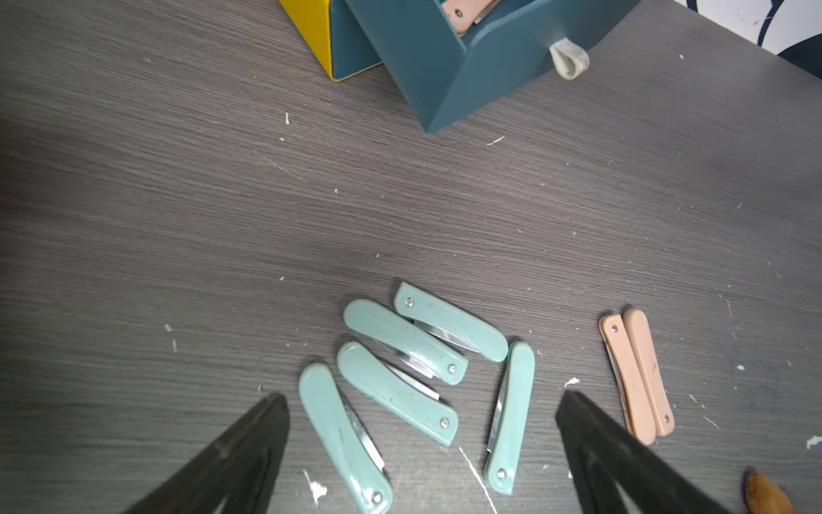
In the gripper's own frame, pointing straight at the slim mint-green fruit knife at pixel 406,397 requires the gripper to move down.
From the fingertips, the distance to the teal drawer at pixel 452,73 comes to 0.13 m.
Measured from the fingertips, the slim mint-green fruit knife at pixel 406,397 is 0.11 m away.
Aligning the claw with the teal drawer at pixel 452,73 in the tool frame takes 0.02 m right and 0.10 m up.
